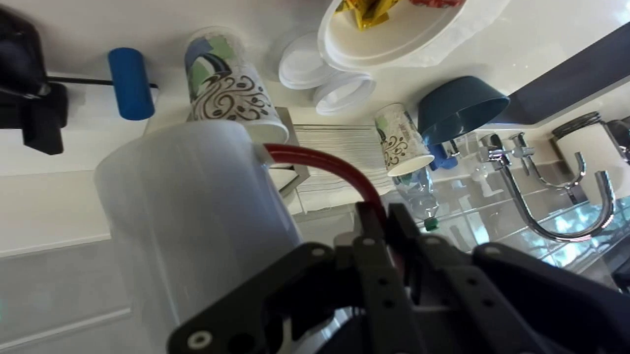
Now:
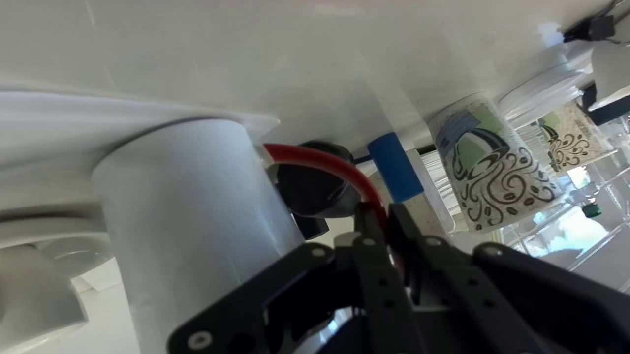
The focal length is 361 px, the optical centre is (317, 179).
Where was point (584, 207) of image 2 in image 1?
[426, 220]
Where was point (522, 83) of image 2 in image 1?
[290, 41]
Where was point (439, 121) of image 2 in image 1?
[187, 50]
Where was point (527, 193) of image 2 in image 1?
[233, 112]
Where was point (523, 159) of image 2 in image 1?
[242, 85]
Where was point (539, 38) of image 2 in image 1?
out of view
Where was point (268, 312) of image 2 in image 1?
on the gripper
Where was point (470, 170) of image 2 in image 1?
[197, 92]
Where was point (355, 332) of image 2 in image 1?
on the gripper
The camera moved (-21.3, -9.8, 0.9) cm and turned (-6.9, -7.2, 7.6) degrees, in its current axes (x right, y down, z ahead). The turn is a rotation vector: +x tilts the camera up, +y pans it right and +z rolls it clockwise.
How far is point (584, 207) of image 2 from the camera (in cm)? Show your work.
Match in image 1: (426, 220)
Lens distortion: small
Without the rotation = (426, 220) rotated by (6.9, 7.2, -7.6) degrees = (479, 159)
Disparity in x = 479 − 584 = -105 px
Pixels from centre = 479 − 317 = 162 px
Depth = (focal length × move right − pixels from centre × move ahead) / disparity = (361 × (-21.3) − 162 × 0.9) / (-105) = (-7689.3 − 145.8) / (-105) = -7835.1 / (-105) = 74.6 cm
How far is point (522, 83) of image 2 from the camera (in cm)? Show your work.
Match in image 1: (290, 41)
Lens distortion: small
Without the rotation = (290, 41) rotated by (6.9, 7.2, -7.6) degrees = (313, -9)
Disparity in x = 313 − 522 = -209 px
Pixels from centre = 313 − 317 = -4 px
Depth = (focal length × move right − pixels from centre × move ahead) / disparity = (361 × (-21.3) − (-4) × 0.9) / (-209) = (-7689.3 − (-3.6)) / (-209) = -7685.7 / (-209) = 36.8 cm
